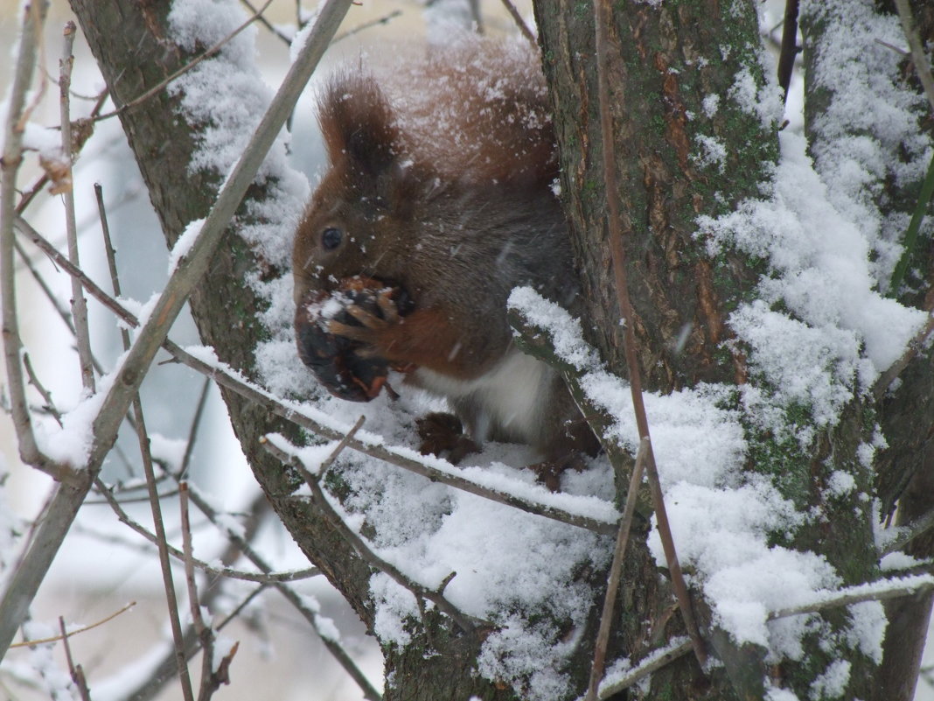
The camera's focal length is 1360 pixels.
> Depth of the bare branch at 70,212 from the viewer?
[A] 136.2 cm
[B] 80.0 cm
[C] 27.6 cm
[D] 47.0 cm
D
